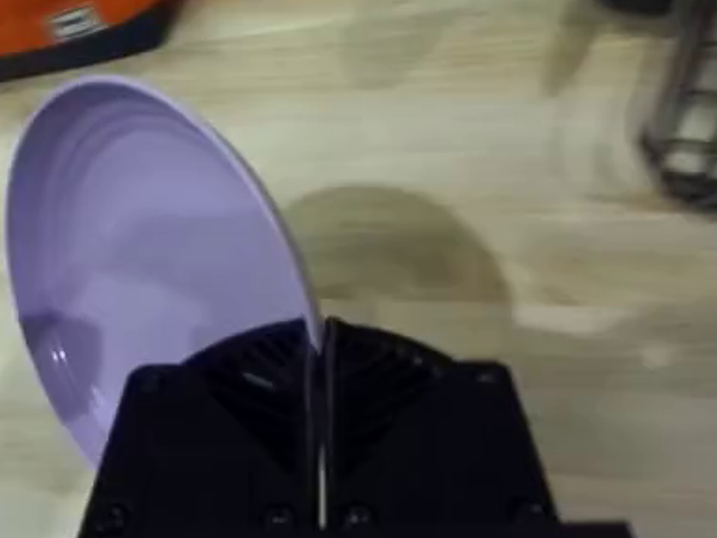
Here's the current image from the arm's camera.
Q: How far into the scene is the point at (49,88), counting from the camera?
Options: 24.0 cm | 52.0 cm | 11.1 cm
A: 52.0 cm
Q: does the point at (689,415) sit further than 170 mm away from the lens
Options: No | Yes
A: Yes
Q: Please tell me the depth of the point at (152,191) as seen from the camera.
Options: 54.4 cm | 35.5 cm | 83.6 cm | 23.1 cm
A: 23.1 cm
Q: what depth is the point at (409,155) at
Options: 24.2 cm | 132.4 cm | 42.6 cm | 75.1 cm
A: 42.6 cm
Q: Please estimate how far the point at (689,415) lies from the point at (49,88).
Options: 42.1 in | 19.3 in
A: 19.3 in
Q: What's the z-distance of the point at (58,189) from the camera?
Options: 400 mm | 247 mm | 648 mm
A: 247 mm
